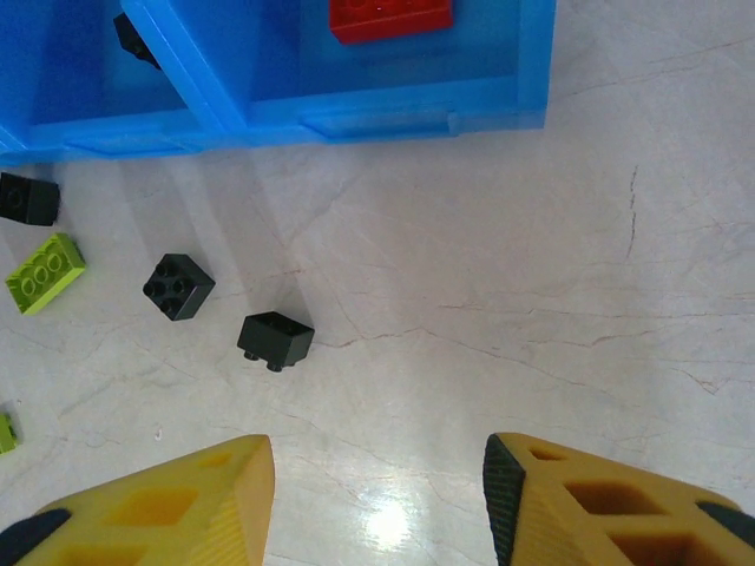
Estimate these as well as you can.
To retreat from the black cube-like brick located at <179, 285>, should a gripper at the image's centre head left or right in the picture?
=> right
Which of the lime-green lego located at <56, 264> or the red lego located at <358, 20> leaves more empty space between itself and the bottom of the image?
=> the red lego
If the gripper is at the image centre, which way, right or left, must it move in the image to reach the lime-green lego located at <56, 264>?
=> left
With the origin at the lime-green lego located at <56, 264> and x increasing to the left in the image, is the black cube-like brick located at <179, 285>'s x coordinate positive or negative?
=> negative
